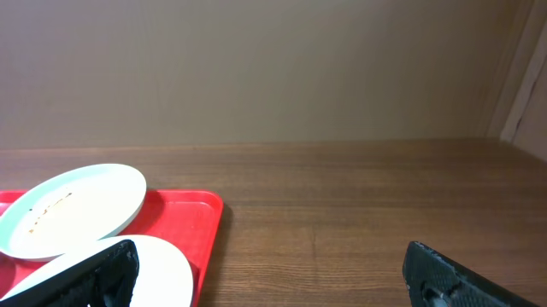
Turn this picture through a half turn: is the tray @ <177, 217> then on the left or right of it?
Right.

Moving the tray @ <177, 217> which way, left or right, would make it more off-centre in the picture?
Left.

